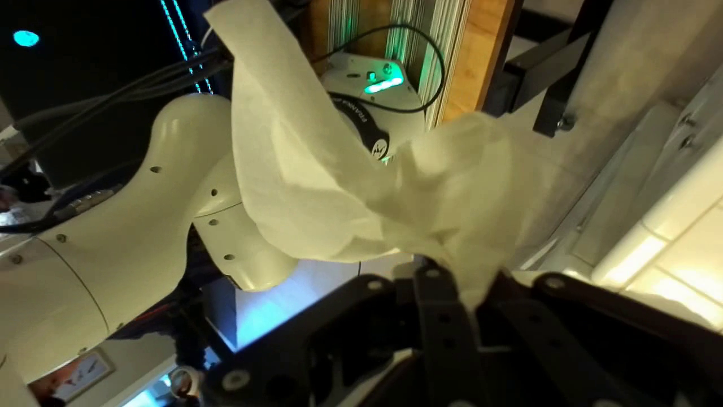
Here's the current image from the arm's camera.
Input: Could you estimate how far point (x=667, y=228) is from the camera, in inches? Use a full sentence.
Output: Point (x=667, y=228) sits 20.5in from the camera.
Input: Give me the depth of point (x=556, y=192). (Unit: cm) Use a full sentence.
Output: The depth of point (x=556, y=192) is 162.7cm.
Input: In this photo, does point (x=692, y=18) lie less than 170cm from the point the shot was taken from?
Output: Yes.
